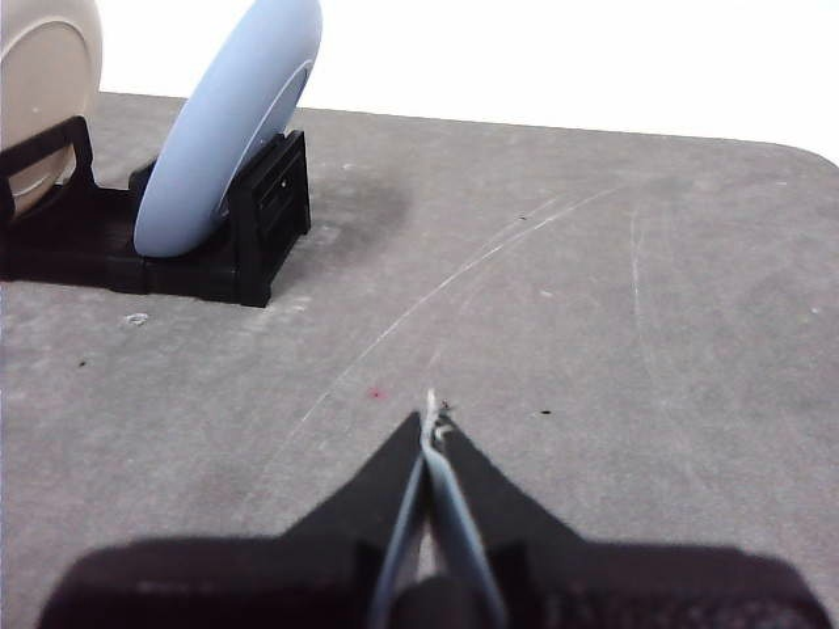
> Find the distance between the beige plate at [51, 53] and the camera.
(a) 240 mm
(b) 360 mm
b
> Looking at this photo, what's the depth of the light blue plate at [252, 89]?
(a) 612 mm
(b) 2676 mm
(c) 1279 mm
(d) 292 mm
d
